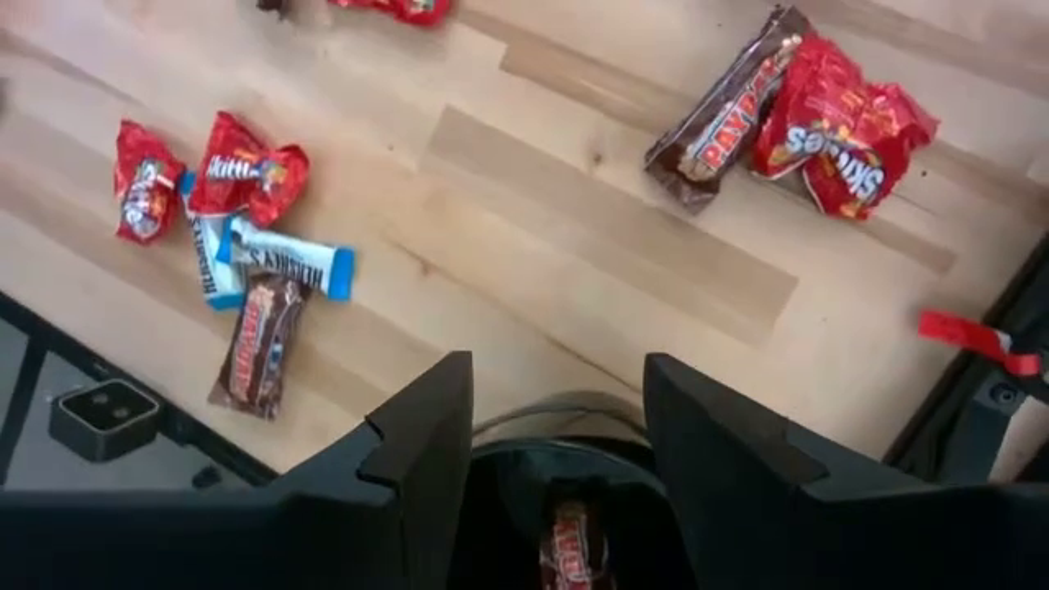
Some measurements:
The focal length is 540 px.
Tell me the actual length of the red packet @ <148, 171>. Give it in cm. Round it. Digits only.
7

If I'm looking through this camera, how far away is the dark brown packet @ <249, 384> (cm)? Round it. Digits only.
34

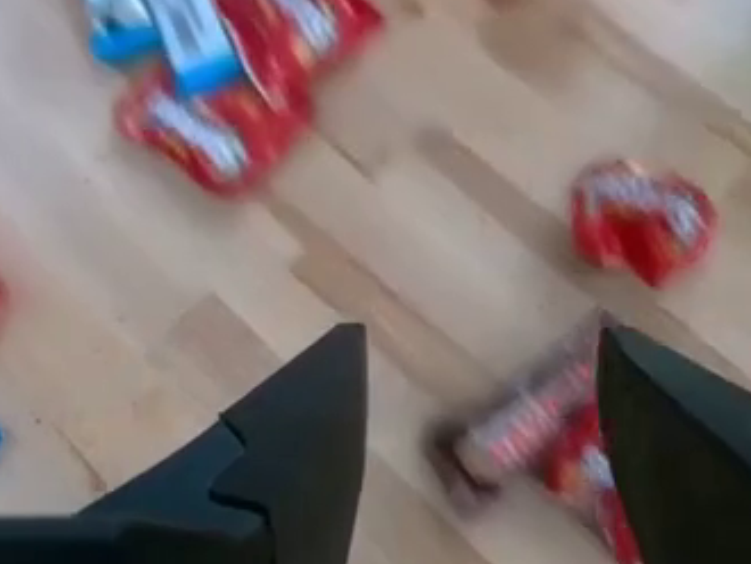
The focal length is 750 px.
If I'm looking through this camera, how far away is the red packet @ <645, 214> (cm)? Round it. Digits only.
32

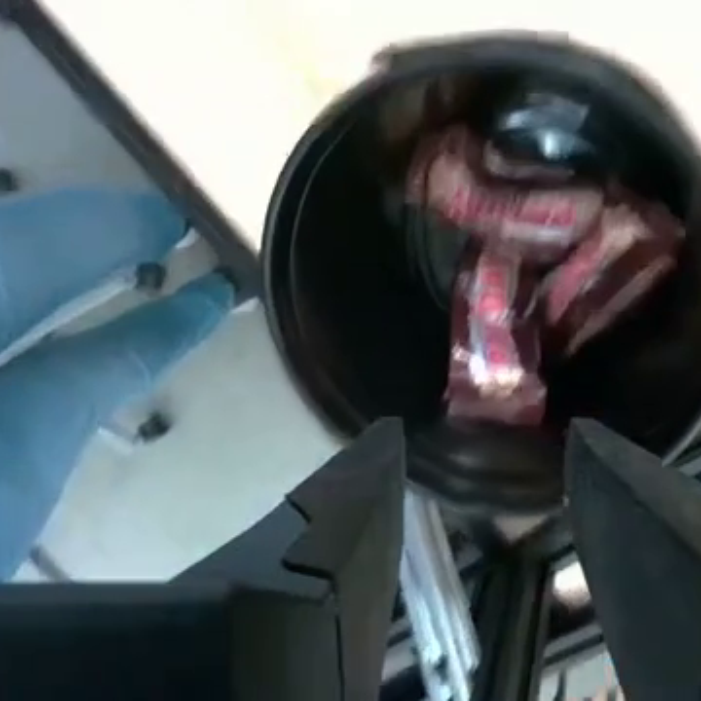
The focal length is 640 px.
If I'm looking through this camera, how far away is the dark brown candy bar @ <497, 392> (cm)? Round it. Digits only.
25

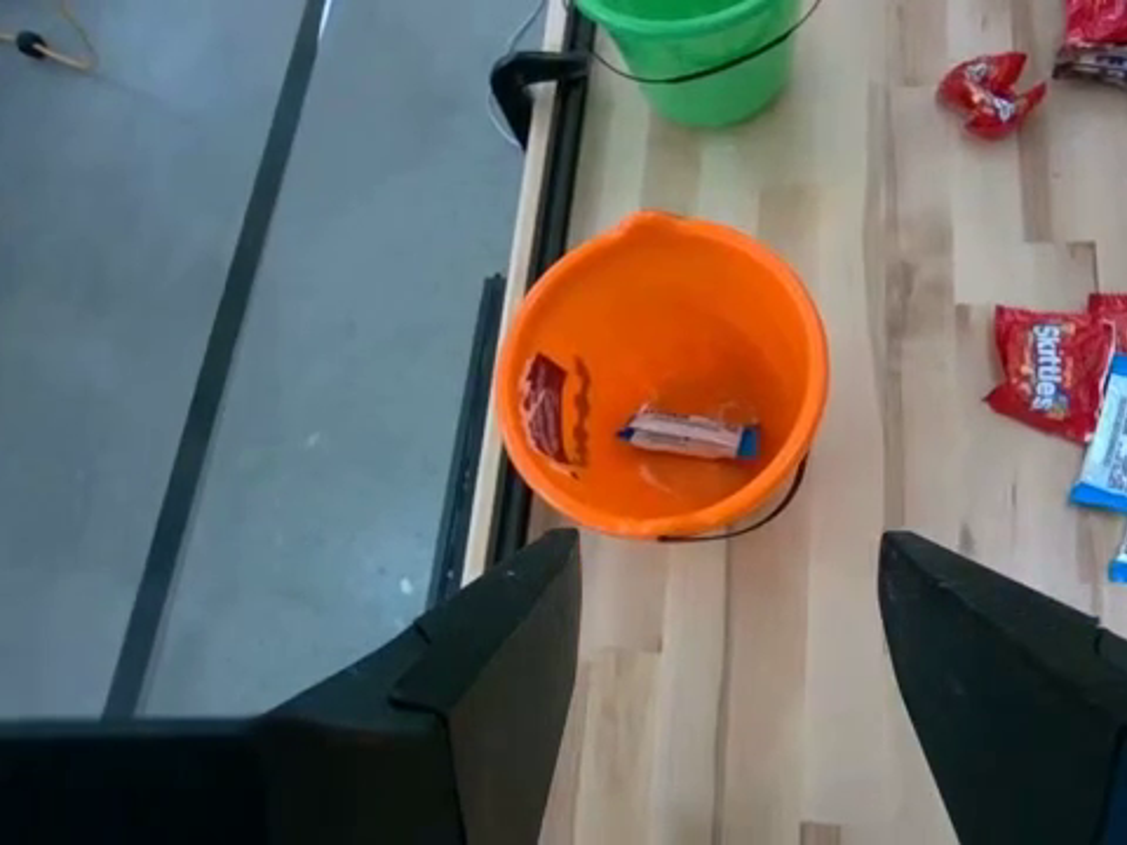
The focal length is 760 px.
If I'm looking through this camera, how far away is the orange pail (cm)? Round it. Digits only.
47

